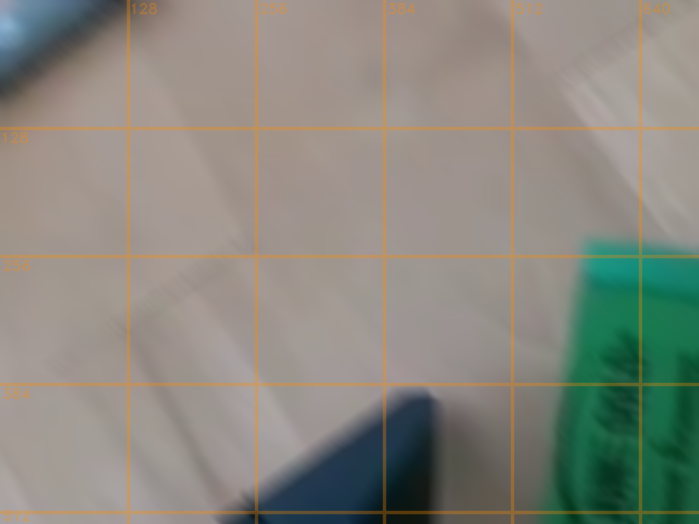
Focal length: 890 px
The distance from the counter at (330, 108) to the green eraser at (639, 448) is 5.9 centimetres.
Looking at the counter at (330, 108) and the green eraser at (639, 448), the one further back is the counter.
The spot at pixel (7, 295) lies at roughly 12.6 centimetres from the camera.
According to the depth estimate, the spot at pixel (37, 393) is 12.1 centimetres from the camera.
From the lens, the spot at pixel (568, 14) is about 11.5 centimetres away.
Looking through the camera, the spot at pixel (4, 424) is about 12.1 centimetres away.
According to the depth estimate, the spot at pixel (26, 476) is 11.9 centimetres from the camera.
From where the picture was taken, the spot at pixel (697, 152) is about 10.6 centimetres away.
